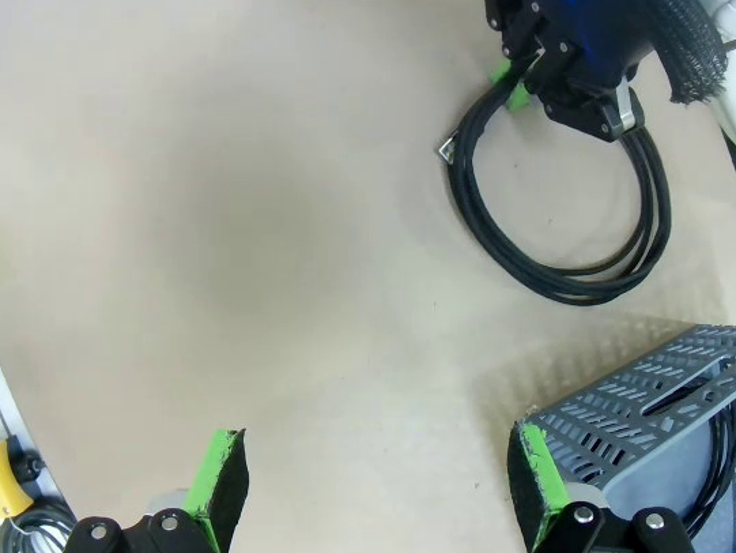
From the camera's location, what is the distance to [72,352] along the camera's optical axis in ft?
0.924

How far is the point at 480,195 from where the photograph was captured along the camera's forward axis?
0.311m

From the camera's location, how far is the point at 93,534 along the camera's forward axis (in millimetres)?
80

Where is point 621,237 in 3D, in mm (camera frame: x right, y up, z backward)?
(183, 30, -324)

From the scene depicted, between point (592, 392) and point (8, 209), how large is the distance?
422mm

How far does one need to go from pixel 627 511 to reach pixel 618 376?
0.122 meters

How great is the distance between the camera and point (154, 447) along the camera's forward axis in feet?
0.945

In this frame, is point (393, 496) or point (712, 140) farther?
point (712, 140)

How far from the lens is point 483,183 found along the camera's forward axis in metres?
0.312

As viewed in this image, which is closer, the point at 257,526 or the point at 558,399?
the point at 257,526

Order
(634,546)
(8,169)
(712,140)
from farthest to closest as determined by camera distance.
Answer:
(712,140), (8,169), (634,546)

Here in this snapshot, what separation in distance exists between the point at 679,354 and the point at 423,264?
19.2cm

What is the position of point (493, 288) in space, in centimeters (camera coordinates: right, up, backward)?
(8.1, -0.7, -31.3)

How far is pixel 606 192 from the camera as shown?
1.058 ft

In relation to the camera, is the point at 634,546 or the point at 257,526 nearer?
the point at 634,546

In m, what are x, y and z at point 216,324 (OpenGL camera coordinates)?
(-0.093, -0.029, -0.293)

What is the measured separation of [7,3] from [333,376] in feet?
1.280

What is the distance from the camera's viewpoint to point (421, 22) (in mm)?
307

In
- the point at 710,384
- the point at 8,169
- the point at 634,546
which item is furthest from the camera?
the point at 8,169

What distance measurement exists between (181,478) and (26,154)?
24.7 cm

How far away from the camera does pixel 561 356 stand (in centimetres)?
31.9

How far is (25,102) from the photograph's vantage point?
0.275 m

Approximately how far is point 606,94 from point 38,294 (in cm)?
35.5
